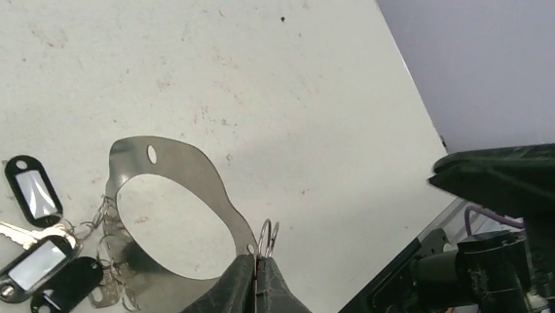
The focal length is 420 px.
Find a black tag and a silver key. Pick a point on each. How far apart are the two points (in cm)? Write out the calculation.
Black tag: at (77, 279), depth ~ 26.4 cm
Silver key: at (25, 237), depth ~ 25.4 cm
Offset across the image ~ 3.8 cm
Depth offset = 26.4 - 25.4 = 1.0 cm
Distance = sqrt(offset across the image**2 + depth offset**2) = sqrt(3.8**2 + 1.0**2) = 3.9 cm
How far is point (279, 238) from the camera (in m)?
0.384
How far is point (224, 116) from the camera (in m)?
0.381
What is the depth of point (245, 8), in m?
0.440
